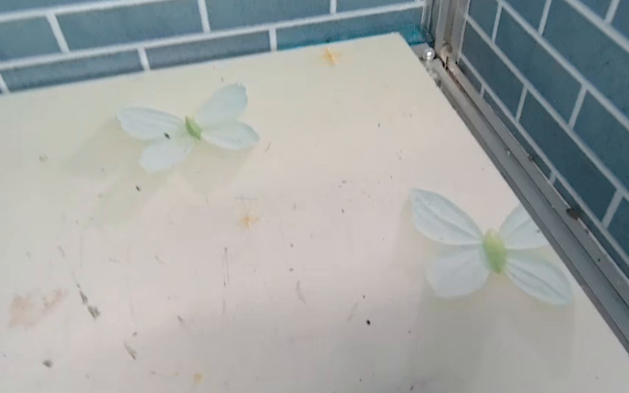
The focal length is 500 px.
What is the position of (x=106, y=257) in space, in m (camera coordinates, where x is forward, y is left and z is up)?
(0.321, 0.130, -0.036)

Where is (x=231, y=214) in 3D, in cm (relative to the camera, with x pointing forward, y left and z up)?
(34.1, 5.5, -1.1)

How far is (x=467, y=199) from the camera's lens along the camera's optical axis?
1.117 feet

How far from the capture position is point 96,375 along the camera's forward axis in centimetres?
27.0

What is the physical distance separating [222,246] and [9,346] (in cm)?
12.5

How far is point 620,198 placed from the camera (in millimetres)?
337

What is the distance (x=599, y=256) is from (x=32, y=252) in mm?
389

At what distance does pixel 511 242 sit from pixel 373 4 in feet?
0.933

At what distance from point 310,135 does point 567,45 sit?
7.98 inches

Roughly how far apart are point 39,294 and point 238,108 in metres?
0.193

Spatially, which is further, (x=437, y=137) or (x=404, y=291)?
(x=437, y=137)

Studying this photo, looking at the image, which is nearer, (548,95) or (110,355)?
(110,355)

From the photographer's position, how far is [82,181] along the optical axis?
36.8cm

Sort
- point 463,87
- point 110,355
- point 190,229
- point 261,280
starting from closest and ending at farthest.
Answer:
1. point 110,355
2. point 261,280
3. point 190,229
4. point 463,87

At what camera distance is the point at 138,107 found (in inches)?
16.57

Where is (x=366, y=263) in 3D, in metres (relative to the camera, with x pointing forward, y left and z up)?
(0.310, -0.034, -0.039)

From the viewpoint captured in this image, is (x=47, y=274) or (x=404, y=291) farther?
(x=47, y=274)

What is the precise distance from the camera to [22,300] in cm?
30.3

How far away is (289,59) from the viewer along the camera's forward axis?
1.504 feet

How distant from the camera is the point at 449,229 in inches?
12.77

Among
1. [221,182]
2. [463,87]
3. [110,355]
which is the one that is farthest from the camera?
[463,87]

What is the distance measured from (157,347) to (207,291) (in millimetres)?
40

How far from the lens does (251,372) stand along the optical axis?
0.267 metres
